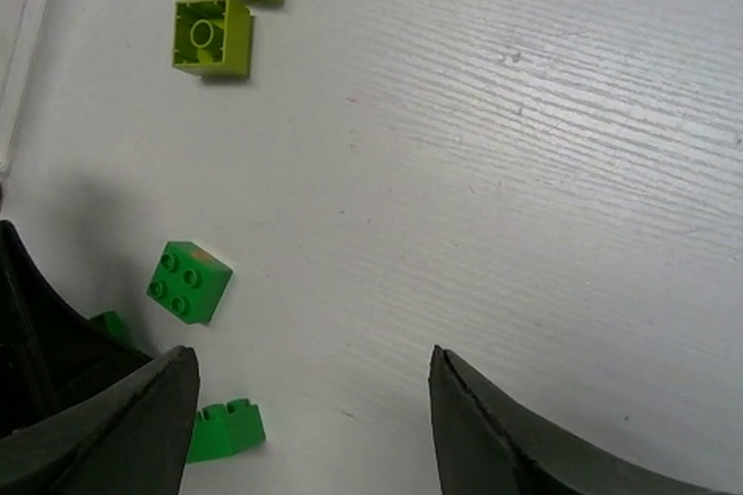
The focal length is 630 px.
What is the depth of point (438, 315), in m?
0.281
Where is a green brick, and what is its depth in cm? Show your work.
Position in the image: (188, 282)
Edge pixels: (174, 314), (202, 250)
Size in the image = sqrt((202 - 174)^2 + (314 - 250)^2) = 70 px
Real size ≈ 3.6 cm
Depth = focal length * real size / size in the image = 630 * 3.6 / 70 = 32.4 cm
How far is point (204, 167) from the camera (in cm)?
32.9
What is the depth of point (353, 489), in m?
0.304
